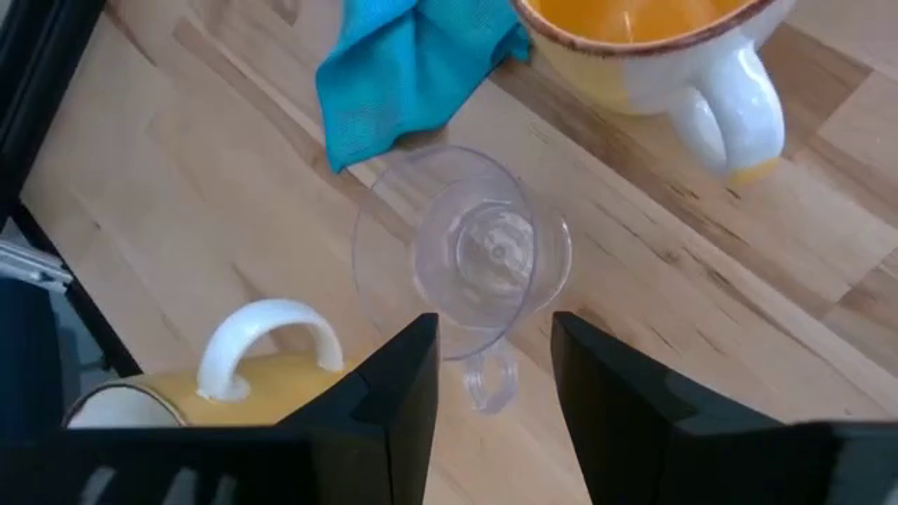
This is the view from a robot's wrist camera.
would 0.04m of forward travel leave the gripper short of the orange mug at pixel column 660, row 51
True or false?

False

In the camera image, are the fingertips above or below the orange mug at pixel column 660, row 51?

Below

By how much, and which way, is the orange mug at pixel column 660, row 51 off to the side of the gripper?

Right: 0.039m

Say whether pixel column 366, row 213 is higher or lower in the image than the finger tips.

Higher

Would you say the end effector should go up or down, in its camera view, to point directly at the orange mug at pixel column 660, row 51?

Up

